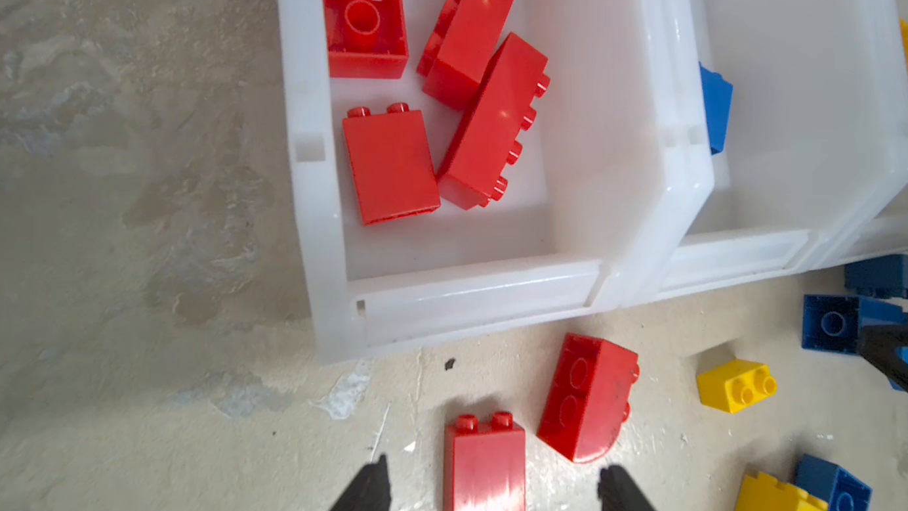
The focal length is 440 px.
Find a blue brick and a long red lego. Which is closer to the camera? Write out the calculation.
Blue brick: at (896, 276), depth ≈ 25.9 cm
Long red lego: at (485, 147), depth ≈ 17.1 cm
Depths: 17.1 < 25.9
Closer to the camera: long red lego
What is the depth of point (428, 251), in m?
0.191
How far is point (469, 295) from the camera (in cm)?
15.4
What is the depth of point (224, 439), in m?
0.162
